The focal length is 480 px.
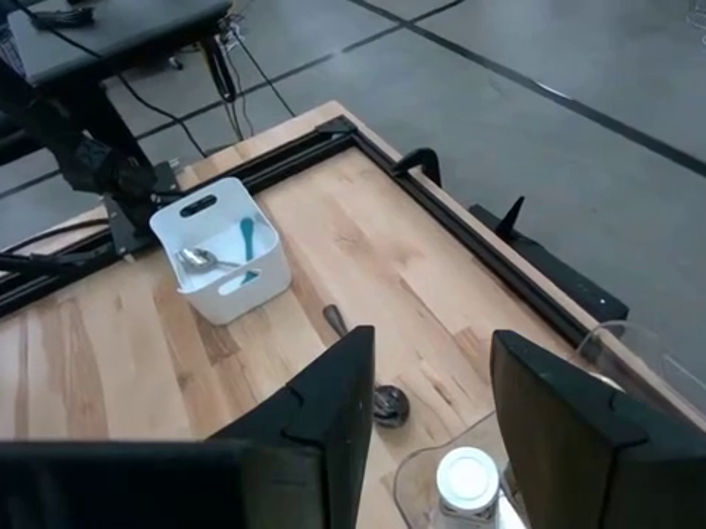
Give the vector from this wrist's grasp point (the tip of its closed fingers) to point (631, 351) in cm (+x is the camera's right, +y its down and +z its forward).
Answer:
(25.3, 6.6, 33.7)

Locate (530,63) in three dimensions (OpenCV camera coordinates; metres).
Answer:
(1.010, -1.141, 2.639)

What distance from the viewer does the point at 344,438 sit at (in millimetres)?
70

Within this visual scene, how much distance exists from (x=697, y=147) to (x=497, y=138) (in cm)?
84.9

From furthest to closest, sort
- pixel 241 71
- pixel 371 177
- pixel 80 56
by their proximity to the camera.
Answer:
pixel 241 71
pixel 80 56
pixel 371 177

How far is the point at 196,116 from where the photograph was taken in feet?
9.729

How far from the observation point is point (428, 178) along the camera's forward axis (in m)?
0.766

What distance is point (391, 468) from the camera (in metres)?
0.470

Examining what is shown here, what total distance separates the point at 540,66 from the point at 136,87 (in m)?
2.688

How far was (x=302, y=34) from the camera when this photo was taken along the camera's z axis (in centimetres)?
348.6

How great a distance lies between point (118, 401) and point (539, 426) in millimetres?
630

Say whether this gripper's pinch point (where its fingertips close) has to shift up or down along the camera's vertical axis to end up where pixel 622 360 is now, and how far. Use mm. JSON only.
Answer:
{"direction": "down", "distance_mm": 76}

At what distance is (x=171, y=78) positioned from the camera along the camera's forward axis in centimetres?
343.9

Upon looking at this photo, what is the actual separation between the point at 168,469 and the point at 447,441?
1.576 feet

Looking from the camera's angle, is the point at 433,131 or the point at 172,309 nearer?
the point at 172,309

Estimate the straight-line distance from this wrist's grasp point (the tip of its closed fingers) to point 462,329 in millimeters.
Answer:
466

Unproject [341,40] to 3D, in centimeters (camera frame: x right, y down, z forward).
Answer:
(-6.9, -154.3, 330.4)

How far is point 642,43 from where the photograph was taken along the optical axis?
2557 mm

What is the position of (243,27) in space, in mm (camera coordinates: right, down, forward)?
(-850, -1863, 3822)

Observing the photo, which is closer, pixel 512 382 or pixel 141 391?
pixel 512 382

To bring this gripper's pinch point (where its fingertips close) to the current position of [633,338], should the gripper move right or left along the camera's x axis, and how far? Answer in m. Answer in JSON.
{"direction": "right", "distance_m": 0.247}

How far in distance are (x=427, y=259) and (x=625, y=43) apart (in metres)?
2.733

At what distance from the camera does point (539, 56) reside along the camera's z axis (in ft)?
8.758

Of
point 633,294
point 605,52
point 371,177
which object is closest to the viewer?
point 371,177

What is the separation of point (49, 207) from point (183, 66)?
4.898 feet

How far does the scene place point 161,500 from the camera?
1.43 inches
